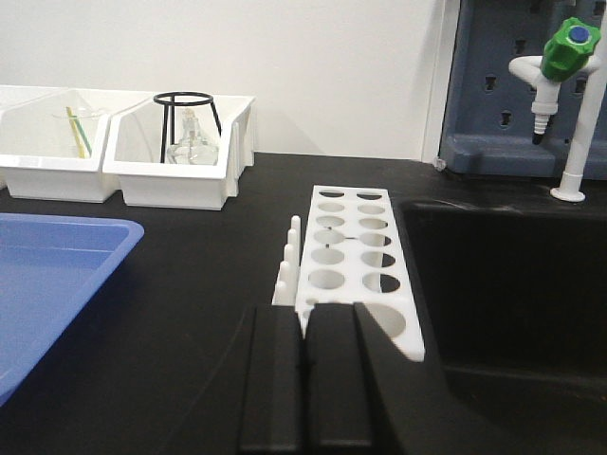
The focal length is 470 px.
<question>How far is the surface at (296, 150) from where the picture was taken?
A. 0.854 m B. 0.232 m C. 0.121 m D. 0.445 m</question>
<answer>A</answer>
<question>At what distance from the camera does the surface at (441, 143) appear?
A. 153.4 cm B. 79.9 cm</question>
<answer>B</answer>
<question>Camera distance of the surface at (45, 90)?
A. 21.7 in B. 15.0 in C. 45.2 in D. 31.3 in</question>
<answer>D</answer>
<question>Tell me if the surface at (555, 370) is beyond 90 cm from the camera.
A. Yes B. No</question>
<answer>B</answer>
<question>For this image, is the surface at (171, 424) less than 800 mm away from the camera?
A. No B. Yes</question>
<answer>B</answer>
